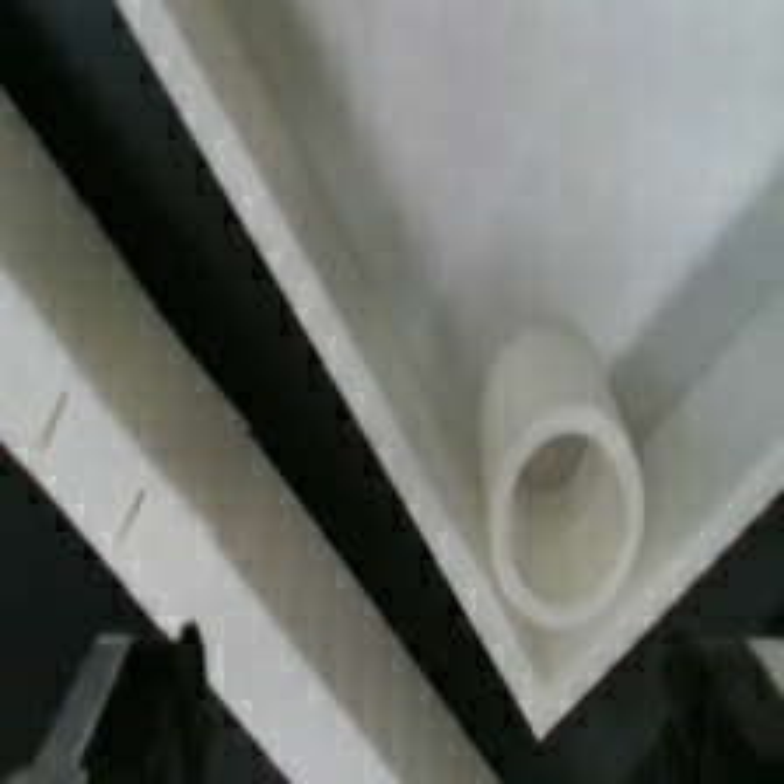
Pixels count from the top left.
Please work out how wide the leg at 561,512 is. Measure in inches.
about 1.3 in
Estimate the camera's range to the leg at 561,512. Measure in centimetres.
about 14.8 cm
